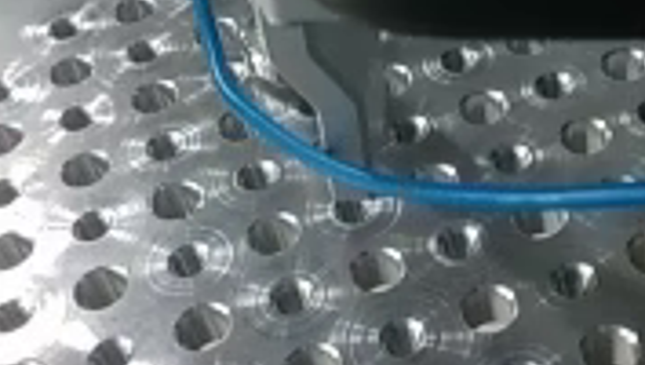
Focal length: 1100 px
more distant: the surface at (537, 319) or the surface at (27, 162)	the surface at (27, 162)
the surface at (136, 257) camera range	7.6 inches
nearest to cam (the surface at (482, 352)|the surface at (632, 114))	the surface at (482, 352)
